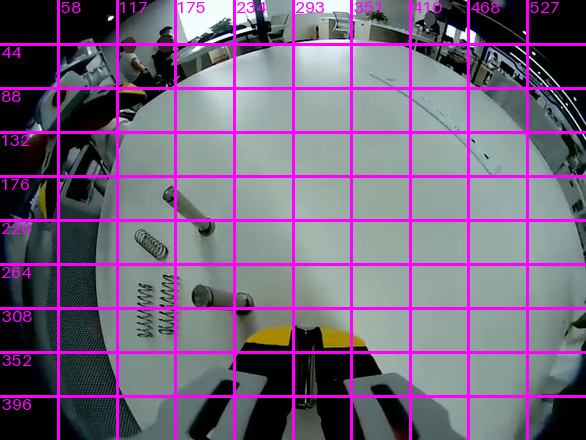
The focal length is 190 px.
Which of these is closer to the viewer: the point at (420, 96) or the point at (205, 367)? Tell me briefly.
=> the point at (205, 367)
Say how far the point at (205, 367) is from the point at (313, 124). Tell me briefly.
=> approx 0.274 metres
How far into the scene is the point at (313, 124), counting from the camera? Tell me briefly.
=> Approximately 0.209 metres.
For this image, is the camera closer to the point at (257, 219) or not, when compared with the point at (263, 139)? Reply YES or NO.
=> YES
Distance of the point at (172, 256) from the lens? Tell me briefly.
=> 0.156 metres, roughly.
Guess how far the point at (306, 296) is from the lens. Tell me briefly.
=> Maybe 0.136 metres.
